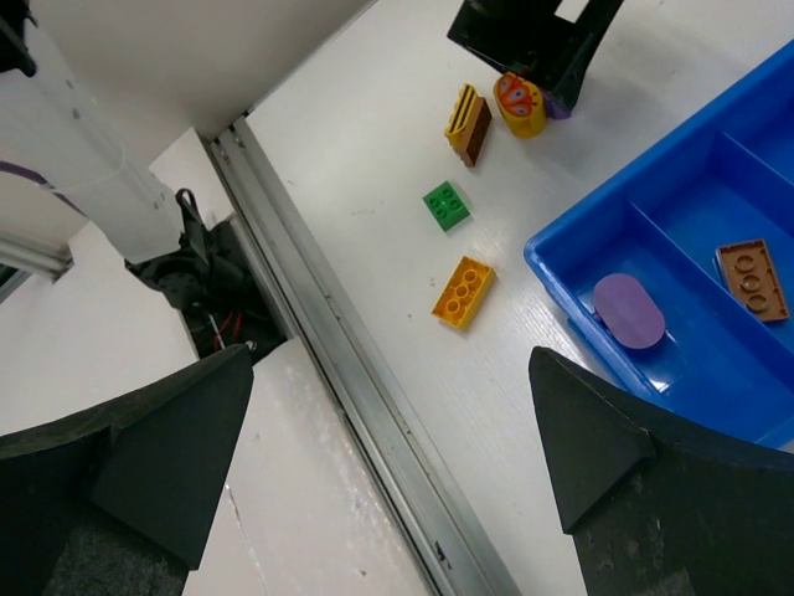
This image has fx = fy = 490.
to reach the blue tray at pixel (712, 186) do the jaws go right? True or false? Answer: true
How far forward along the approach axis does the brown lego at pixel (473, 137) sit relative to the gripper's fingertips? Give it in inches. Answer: 14.1 in
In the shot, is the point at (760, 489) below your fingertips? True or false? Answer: true
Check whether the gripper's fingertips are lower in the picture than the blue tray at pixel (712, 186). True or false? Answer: true
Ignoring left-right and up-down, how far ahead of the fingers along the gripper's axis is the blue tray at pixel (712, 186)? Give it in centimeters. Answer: 24.9 cm
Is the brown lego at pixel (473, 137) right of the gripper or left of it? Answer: right
